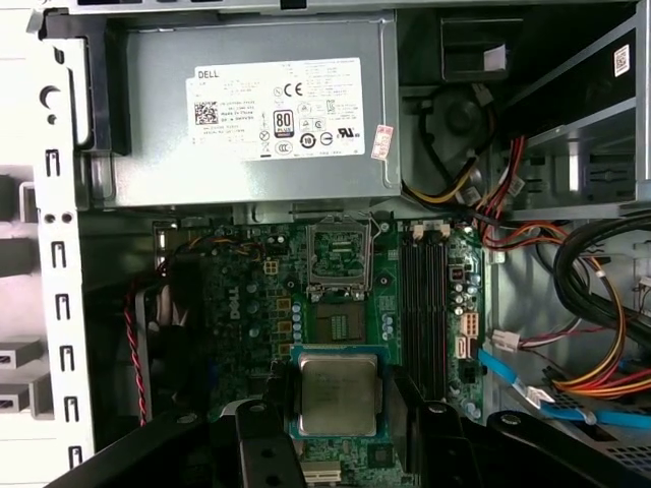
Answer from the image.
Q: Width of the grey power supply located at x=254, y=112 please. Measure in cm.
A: Around 7.9cm across.
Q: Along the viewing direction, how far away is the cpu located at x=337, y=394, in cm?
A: Depth: 15.5cm.
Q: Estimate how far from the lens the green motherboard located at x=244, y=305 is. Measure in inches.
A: The camera is 12.9in from the green motherboard located at x=244, y=305.
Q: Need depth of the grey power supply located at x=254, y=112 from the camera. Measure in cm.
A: Depth: 17.9cm.
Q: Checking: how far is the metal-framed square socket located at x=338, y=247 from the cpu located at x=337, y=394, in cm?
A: 18.0cm
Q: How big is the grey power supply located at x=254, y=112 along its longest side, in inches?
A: Approximately 4.7in.
